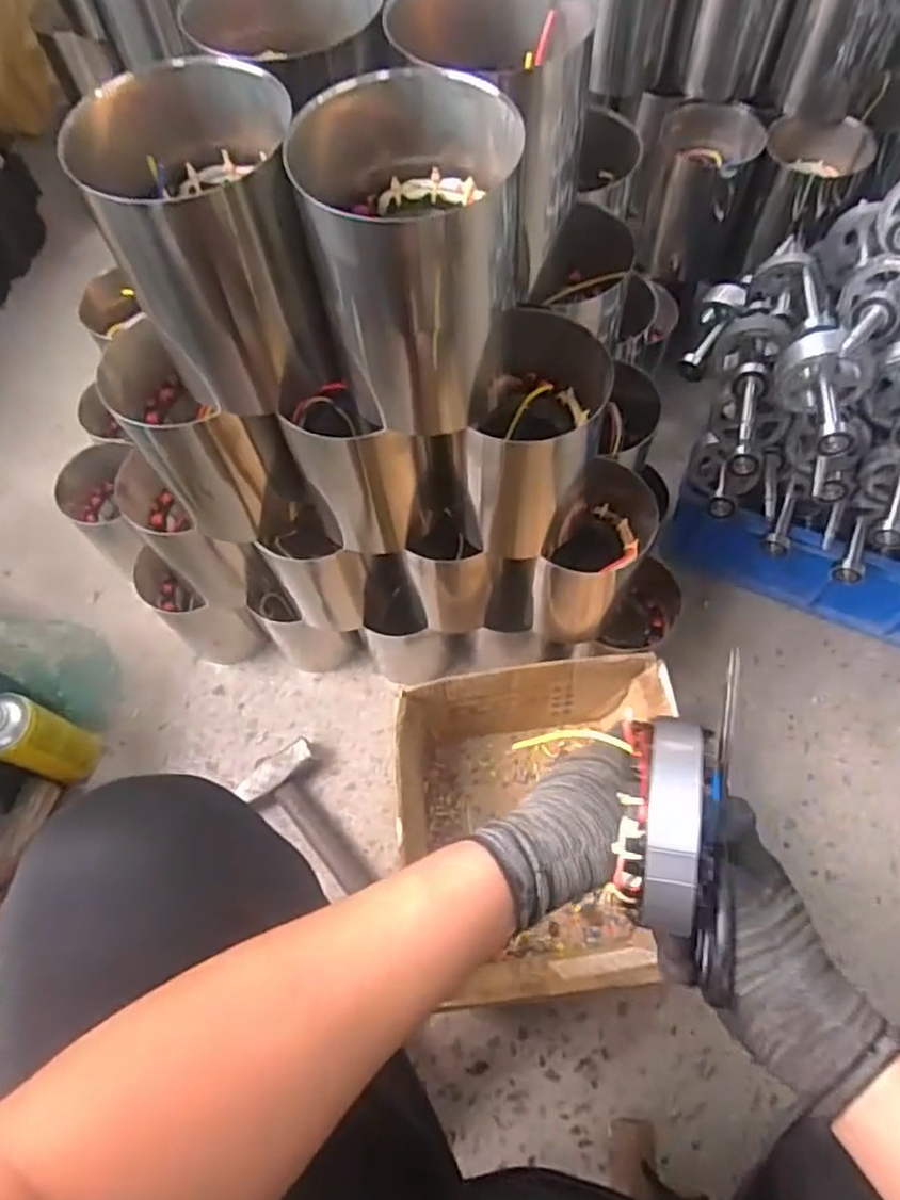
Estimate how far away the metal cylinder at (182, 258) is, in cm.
46.3
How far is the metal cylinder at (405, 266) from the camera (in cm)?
45.5
